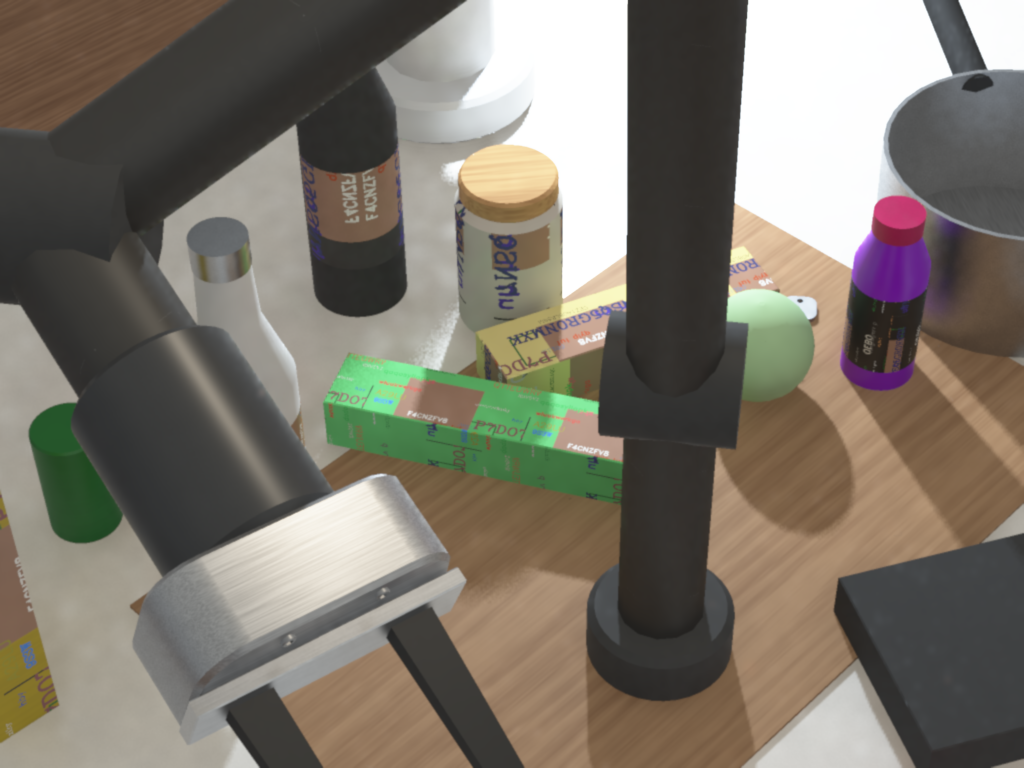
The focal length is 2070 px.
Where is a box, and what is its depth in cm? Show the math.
Position in the image: (473, 427)
Endpoints: (468, 472), (487, 380)
Apparent span = √((487 − 468)² + (472 − 380)²) = 94 px
Physical span ≈ 5.5 cm
Depth = focal length × physical span ÷ apparent span = 2070 × 5.5 ÷ 94 = 121.1 cm
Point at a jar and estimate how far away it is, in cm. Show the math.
Position in the image: (508, 235)
Endpoints: (506, 144), (513, 319)
Apparent span = √((513 − 506)² + (319 − 144)²) = 175 px
Physical span ≈ 10.6 cm
Depth = focal length × physical span ÷ apparent span = 2070 × 10.6 ÷ 175 = 125.4 cm
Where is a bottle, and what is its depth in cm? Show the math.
Position in the image: (887, 297)
Endpoints: (850, 286), (925, 299)
Apparent span = √((925 − 850)² + (299 − 286)²) = 76 px
Physical span ≈ 4.4 cm
Depth = focal length × physical span ÷ apparent span = 2070 × 4.4 ÷ 76 = 119.8 cm
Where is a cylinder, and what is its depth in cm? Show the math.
Position in the image: (70, 480)
Endpoints: (41, 413), (95, 540)
Apparent span = √((95 − 41)² + (540 − 413)²) = 138 px
Physical span ≈ 8.1 cm
Depth = focal length × physical span ÷ apparent span = 2070 × 8.1 ÷ 138 = 121.5 cm
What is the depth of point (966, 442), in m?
1.214
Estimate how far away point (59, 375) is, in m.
1.269
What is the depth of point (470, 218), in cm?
122.0
